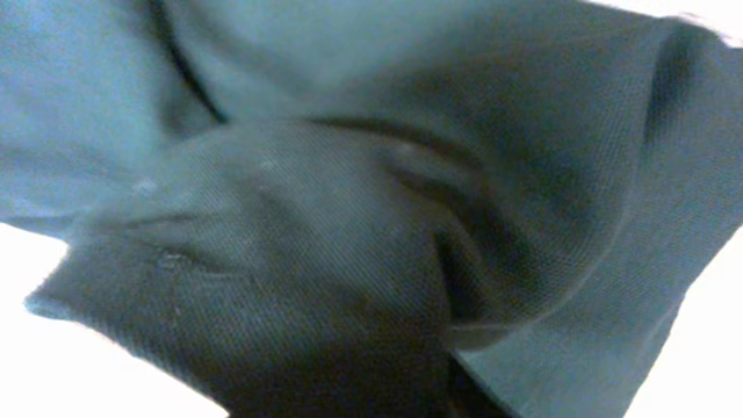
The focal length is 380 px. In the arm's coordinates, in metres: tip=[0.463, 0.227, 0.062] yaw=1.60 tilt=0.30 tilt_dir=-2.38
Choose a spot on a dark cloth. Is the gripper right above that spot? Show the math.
Dark cloth: pixel (532, 209)
Going straight down, the gripper lands at: (394, 276)
Error right in the picture ≈ 0.043 m
Error up in the picture ≈ 0.031 m
Picture right, in the arm's axes = (cos(yaw), sin(yaw)) = (cos(1.60), sin(1.60)) = (-0.029, 1.000)
Picture up, in the arm's axes = (-sin(yaw), cos(yaw)) = (-1.000, -0.029)
Move = error right × picture right + error up × picture up = 0.043 × (-0.029, 1.000) + 0.031 × (-1.000, -0.029) = (-0.032, 0.042) m
Goal = tip + move = (0.463, 0.227) + (-0.032, 0.042) = (0.431, 0.269) m
Length of the move = √((-0.032)² + 0.042²) = 0.053 m
Lined up (within 0.02 m)? 0.053 ≥ 0.02, so no
